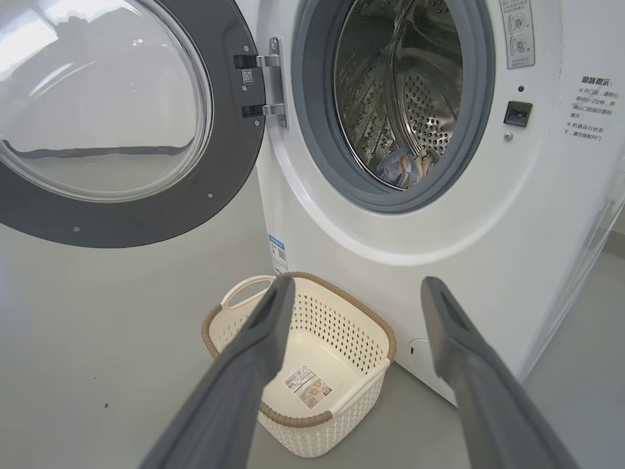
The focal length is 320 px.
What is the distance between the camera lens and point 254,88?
1.670 ft

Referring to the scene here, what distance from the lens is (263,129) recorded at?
54.8 cm

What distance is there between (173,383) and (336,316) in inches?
11.96

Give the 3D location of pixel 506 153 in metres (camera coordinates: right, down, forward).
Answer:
(0.189, -0.080, 0.294)

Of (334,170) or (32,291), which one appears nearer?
(334,170)

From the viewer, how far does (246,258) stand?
2.959 feet

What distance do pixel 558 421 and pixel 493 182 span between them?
0.415 metres

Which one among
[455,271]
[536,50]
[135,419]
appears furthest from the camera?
[135,419]

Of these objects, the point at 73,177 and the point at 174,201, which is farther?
the point at 174,201

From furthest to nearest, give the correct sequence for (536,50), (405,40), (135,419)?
(405,40)
(135,419)
(536,50)

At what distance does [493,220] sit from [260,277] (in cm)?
39.7

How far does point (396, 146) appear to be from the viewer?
2.028ft

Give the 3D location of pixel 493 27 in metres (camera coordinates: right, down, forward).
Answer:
(0.161, -0.185, 0.263)

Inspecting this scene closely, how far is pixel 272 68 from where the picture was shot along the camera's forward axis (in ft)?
1.663

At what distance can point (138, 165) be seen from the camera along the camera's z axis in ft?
1.552

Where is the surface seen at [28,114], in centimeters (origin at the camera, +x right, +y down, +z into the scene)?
(-32.5, -13.7, 38.5)

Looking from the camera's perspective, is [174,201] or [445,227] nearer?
[445,227]

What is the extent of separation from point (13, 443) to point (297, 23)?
0.749 m

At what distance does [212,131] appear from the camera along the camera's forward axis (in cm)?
50.3

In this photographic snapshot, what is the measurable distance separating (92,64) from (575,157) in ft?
1.715

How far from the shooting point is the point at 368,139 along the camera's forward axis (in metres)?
0.620

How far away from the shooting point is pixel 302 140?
0.543 meters

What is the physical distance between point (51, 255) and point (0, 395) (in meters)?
0.509
